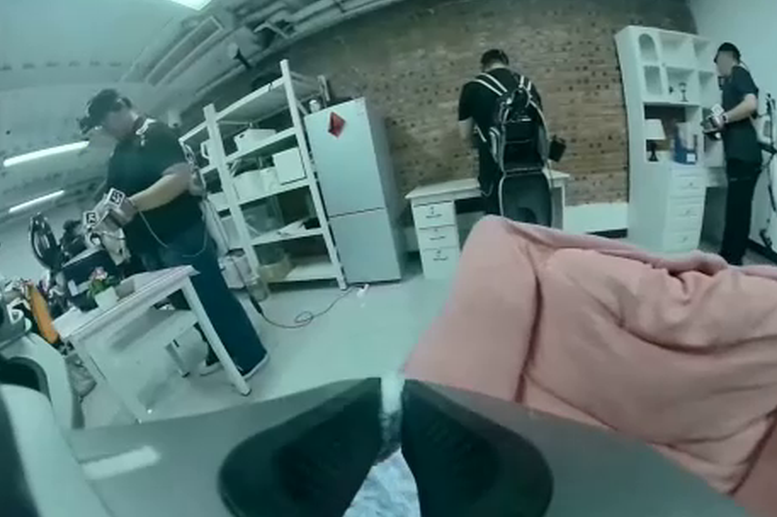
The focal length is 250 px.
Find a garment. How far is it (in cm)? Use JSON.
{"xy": [192, 249], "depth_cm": 111.7}
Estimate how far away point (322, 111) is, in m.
1.767
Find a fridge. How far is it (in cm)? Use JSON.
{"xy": [347, 136], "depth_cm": 180.7}
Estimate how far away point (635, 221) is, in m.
1.894
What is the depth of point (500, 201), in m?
1.491
